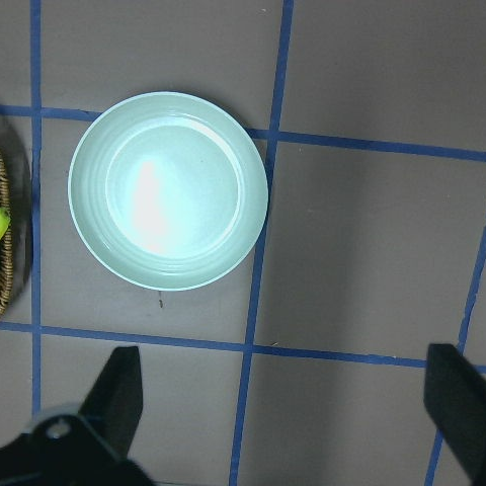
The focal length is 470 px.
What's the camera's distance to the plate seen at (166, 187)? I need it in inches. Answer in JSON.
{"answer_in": 18.8}
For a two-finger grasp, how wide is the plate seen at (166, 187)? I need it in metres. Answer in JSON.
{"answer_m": 0.194}
